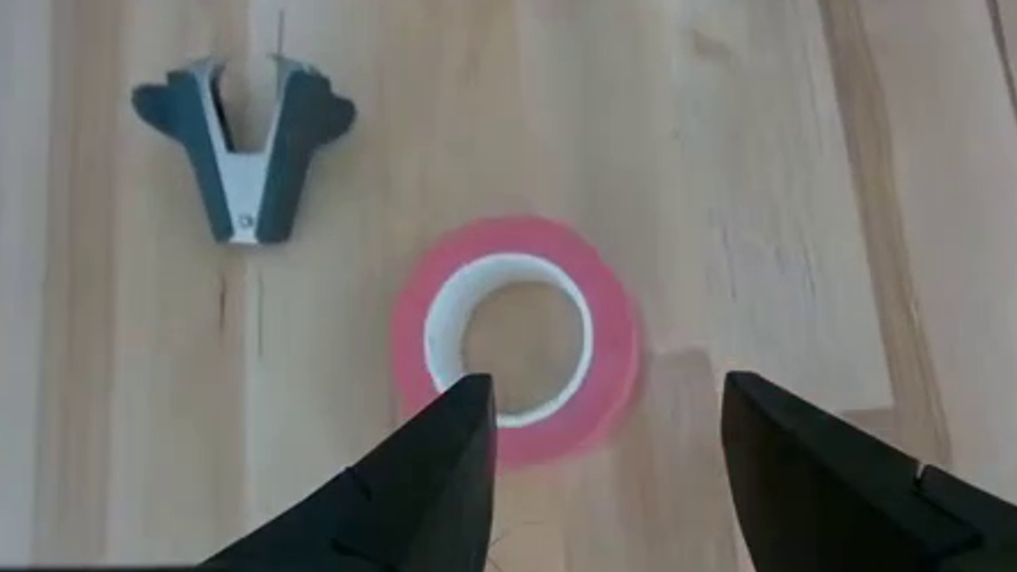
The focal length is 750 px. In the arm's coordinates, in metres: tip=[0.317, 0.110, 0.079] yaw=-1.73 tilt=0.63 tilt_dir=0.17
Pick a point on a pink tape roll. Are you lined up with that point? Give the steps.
Pink tape roll: pixel (516, 337)
Going straight down, the gripper lands at: (676, 438)
Offset right in the picture ≈ -0.043 m
Offset up in the picture ≈ 0.028 m
Picture right, in the arm's axes = (cos(yaw), sin(yaw)) = (cos(-1.73), sin(-1.73)) = (-0.159, -0.987)
Picture up, in the arm's axes = (-sin(yaw), cos(yaw)) = (0.987, -0.159)
Move = offset right × picture right + offset up × picture up = -0.043 × (-0.159, -0.987) + 0.028 × (0.987, -0.159) = (0.034, 0.038) m
Goal = tip + move = (0.317, 0.110) + (0.034, 0.038) = (0.351, 0.148) m
Length of the move = √(0.034² + 0.038²) = 0.051 m
Lined up (within 0.02 m)? 0.051 ≥ 0.02, so no
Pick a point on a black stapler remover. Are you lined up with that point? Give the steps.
Black stapler remover: pixel (294, 154)
Going straight down, the gripper lands at: (676, 438)
Offset right in the picture ≈ -0.105 m
Offset up in the picture ≈ 0.079 m
Picture right, in the arm's axes = (cos(yaw), sin(yaw)) = (cos(-1.73), sin(-1.73)) = (-0.159, -0.987)
Picture up, in the arm's axes = (-sin(yaw), cos(yaw)) = (0.987, -0.159)
Move = offset right × picture right + offset up × picture up = -0.105 × (-0.159, -0.987) + 0.079 × (0.987, -0.159) = (0.095, 0.091) m
Goal = tip + move = (0.317, 0.110) + (0.095, 0.091) = (0.412, 0.201) m
Length of the move = √(0.095² + 0.091²) = 0.132 m
Lined up (within 0.02 m)? 0.132 ≥ 0.02, so no
